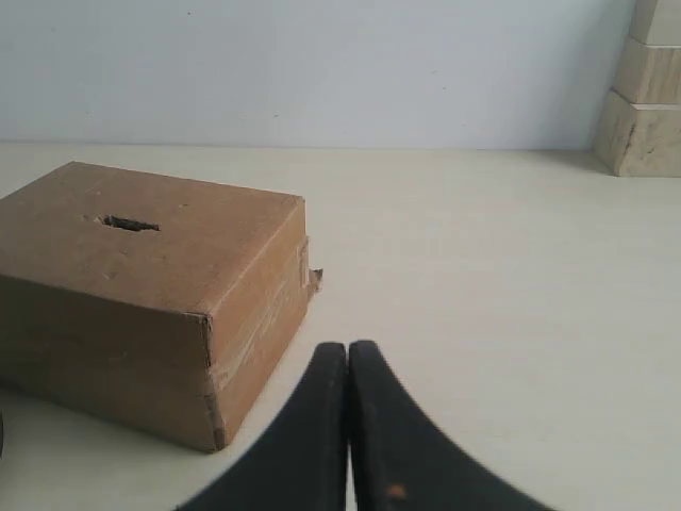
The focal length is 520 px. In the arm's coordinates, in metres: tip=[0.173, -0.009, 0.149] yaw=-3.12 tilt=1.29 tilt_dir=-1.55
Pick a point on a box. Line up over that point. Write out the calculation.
Box: at (139, 309)
Where the gripper would land: below the picture
Gap right in the picture ~ -0.098 m
Gap up in the picture ~ 0.114 m
Picture right, in the arm's axes = (cos(yaw), sin(yaw)) = (cos(-3.12), sin(-3.12)) = (-1.000, -0.022)
Picture up, in the arm's axes = (-sin(yaw), cos(yaw)) = (0.022, -1.000)
Move = gap right * picture right + gap up * picture up = -0.098 * (-1.000, -0.022) + 0.114 * (0.022, -1.000) = (0.101, -0.112) m
New position = tip + move = (0.173, -0.009) + (0.101, -0.112) = (0.274, -0.121) m
Length of the move = sqrt(0.101**2 + (-0.112)**2) = 0.151 m
Already lined up (within 0.02 m)? 0.151 >= 0.02, so no
